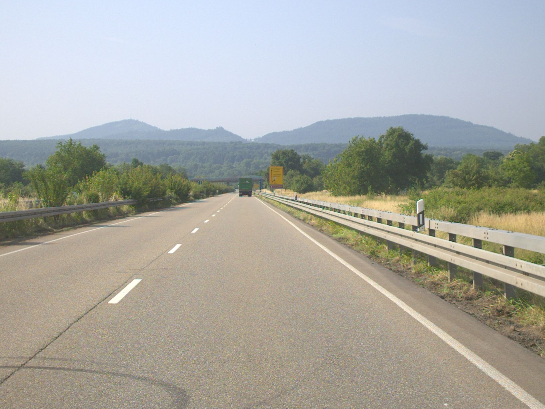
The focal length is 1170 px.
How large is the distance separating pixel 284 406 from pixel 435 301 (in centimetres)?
762

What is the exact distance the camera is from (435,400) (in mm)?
8328

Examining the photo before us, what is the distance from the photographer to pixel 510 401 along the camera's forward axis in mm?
8346

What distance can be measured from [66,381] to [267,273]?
11.5m

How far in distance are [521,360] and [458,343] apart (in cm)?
112

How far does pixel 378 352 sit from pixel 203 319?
10.0 feet

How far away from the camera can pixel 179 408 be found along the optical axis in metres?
8.14

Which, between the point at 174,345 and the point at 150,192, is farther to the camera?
the point at 150,192

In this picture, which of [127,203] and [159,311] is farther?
[127,203]

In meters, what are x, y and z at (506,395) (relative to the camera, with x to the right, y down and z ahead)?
(1.74, 1.41, 8.70)

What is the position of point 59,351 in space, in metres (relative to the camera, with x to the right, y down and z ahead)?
(-1.96, 1.35, 10.70)

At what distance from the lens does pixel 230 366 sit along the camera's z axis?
32.5 feet

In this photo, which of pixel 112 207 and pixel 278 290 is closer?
pixel 278 290

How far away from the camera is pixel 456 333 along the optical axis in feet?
39.8

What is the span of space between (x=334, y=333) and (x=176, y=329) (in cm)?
167

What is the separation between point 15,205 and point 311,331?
24.9 m

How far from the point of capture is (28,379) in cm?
916

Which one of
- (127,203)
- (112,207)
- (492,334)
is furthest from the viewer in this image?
(127,203)

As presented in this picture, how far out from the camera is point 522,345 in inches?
451

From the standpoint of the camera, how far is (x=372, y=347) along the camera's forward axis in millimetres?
11142

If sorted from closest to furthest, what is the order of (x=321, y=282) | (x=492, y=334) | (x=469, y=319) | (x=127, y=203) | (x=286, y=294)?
(x=492, y=334) < (x=469, y=319) < (x=286, y=294) < (x=321, y=282) < (x=127, y=203)

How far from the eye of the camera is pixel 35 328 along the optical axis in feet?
40.8

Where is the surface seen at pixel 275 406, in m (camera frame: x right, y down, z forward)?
(0.02, 1.40, 8.18)
